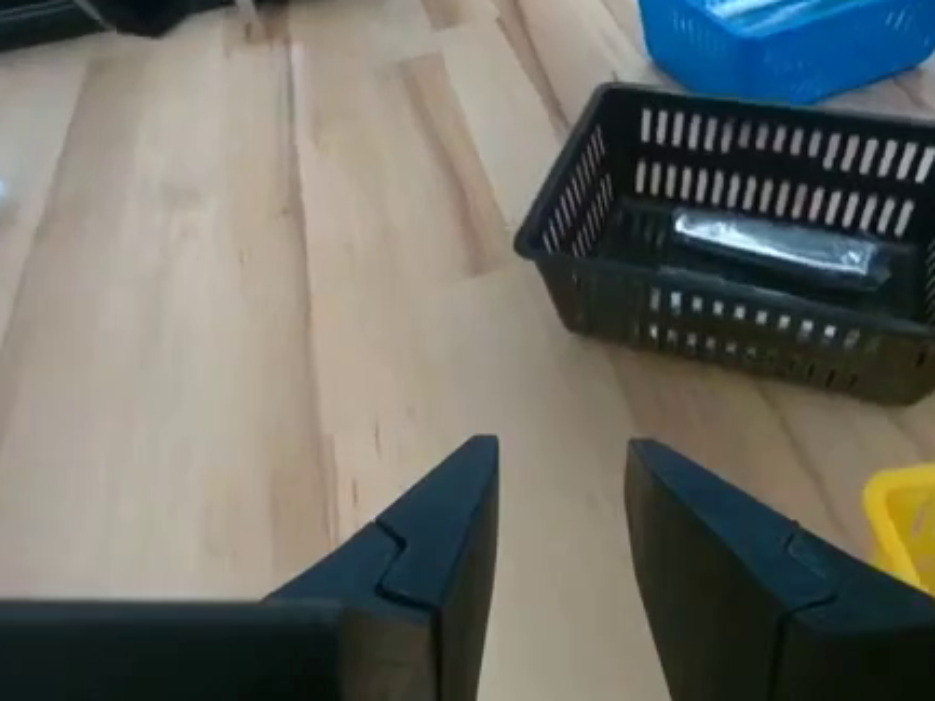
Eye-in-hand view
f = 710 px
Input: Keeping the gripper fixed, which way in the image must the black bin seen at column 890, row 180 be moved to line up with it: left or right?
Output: Left.
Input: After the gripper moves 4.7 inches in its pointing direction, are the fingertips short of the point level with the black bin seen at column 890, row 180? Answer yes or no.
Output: Yes.
